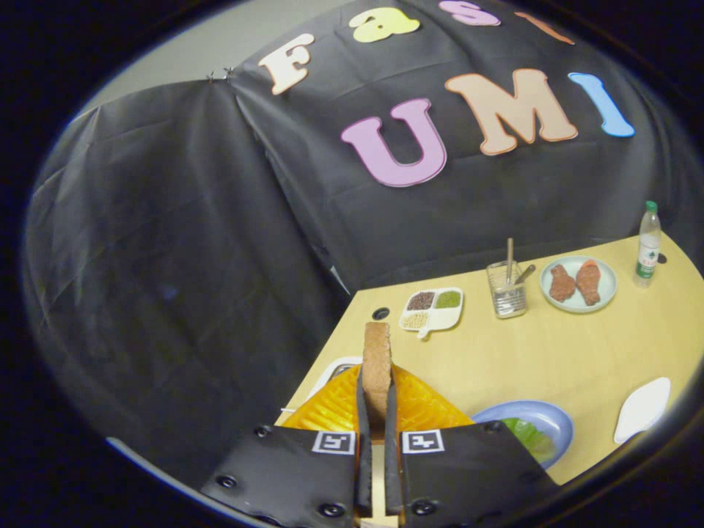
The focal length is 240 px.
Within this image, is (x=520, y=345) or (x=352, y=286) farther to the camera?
(x=352, y=286)

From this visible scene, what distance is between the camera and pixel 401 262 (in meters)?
0.890

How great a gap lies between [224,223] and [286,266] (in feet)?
0.868

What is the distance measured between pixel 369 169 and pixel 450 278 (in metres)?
0.486

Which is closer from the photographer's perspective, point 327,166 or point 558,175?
point 558,175

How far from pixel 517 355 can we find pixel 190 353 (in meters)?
0.773

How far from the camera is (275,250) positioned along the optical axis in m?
0.766

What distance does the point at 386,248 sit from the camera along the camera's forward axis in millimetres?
879

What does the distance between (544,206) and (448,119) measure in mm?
439

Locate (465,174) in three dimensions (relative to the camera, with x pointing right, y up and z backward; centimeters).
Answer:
(34.0, 32.2, -63.7)

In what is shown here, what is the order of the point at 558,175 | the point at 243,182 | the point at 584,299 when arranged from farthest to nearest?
the point at 243,182 > the point at 558,175 > the point at 584,299

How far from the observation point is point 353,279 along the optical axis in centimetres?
93.8

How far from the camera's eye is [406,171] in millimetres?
710

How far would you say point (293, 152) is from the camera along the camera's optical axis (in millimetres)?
789

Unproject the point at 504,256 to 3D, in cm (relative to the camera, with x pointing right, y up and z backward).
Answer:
(52.7, 3.6, -71.9)

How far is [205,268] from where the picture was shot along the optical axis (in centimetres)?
59.1

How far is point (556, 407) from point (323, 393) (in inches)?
14.00

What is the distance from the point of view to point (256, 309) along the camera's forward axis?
0.669m

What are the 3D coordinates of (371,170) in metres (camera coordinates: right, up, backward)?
(0.058, 0.362, -0.753)

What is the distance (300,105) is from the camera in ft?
2.232

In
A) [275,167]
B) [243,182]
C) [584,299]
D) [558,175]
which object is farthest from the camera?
[275,167]

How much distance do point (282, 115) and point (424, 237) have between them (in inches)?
30.30

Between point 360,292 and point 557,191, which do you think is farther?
point 360,292
